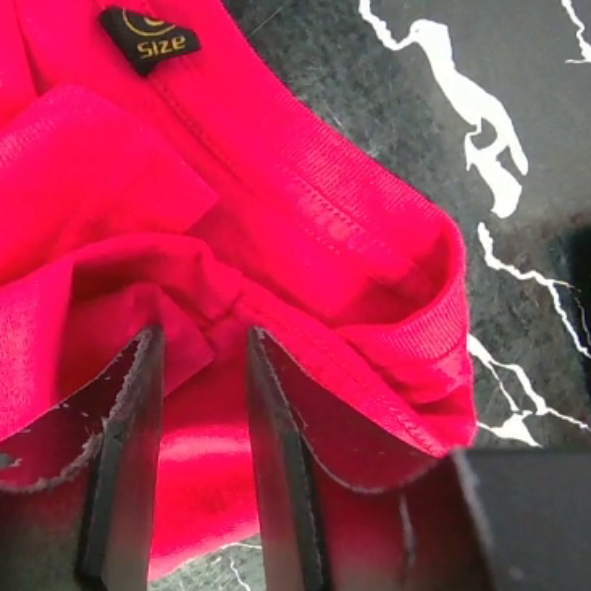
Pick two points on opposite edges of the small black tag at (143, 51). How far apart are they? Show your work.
Actual span ~ 1.1 cm
Endpoints: (137, 72), (154, 19)
Apparent span = sqrt((154 - 137)**2 + (72 - 19)**2) = 56 px
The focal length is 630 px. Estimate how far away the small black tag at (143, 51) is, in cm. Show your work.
Depth = focal length * actual span / apparent span = 630 * 1.1 / 56 = 12.4 cm
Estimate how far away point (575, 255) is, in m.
0.16
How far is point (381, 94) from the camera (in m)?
0.15
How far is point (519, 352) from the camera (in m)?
0.17
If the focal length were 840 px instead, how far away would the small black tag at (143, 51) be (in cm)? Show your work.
Depth = focal length * actual span / apparent span = 840 * 1.1 / 56 = 16.5 cm
